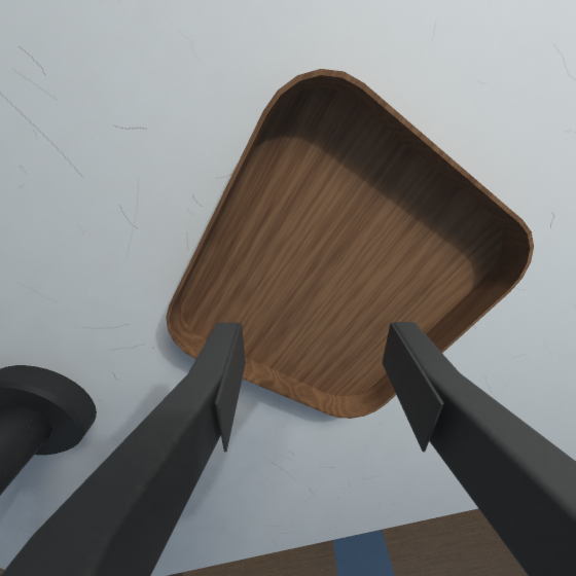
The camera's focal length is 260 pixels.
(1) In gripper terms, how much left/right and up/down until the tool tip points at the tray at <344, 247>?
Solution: That's 2.6 cm right and 1.3 cm up.
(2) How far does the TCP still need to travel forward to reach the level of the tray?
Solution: 8.3 cm forward.
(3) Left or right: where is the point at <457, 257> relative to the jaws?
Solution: Confirmed: right.
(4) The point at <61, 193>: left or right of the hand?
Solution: Going by the photo, left.
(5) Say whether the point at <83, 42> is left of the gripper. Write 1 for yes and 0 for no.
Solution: 1
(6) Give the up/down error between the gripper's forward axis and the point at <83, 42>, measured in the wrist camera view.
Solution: You need 11.5 cm up.
